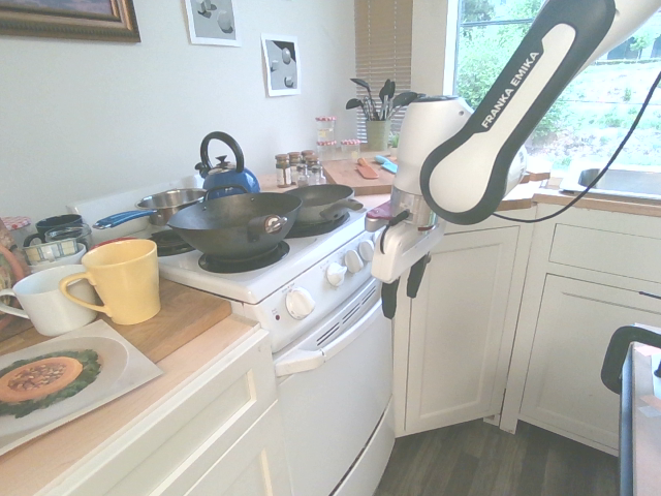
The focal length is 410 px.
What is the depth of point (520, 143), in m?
0.428
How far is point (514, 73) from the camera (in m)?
0.412
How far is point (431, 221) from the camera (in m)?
0.607
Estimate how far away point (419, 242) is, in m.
0.649
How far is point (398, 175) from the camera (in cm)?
60.6
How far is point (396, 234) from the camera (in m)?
0.583
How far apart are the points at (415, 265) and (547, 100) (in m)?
0.372
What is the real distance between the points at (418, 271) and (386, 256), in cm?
16.2
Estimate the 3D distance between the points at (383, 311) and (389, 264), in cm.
13.5
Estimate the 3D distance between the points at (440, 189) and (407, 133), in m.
0.133
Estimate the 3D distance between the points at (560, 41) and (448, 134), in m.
0.177
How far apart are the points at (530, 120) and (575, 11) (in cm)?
9.9
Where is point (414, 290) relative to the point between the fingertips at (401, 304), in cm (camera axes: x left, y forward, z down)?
-2.8, 2.1, -2.2
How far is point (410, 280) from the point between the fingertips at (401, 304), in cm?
4.9
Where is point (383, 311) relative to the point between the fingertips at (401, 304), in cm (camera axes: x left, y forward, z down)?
3.6, -3.4, 0.8
